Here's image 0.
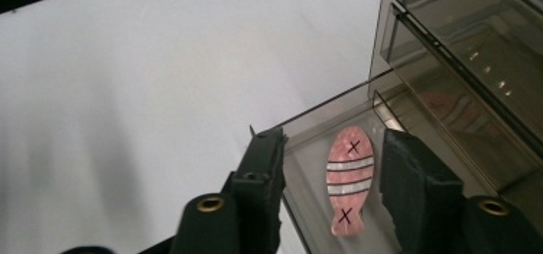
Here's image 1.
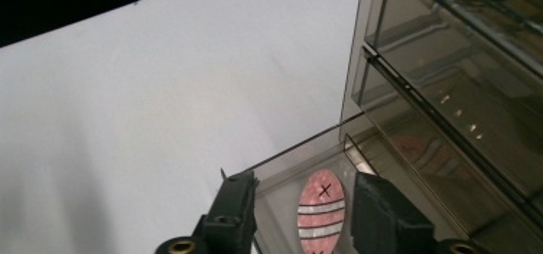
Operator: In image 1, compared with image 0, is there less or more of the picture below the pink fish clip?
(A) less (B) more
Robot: A
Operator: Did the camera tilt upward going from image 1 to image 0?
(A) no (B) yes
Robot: A
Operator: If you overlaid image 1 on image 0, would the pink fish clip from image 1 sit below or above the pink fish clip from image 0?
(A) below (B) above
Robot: A
